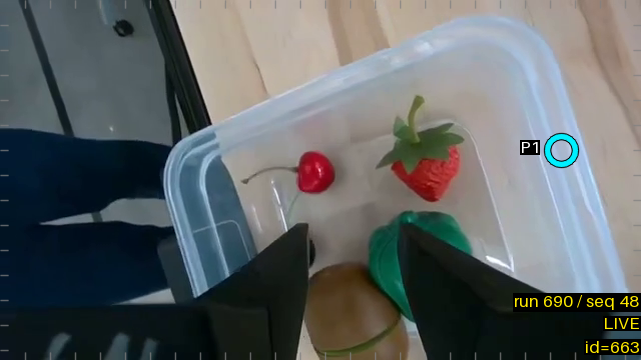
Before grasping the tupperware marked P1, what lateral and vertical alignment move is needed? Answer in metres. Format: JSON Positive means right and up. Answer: {"right_m": 0.061, "up_m": 0.029}
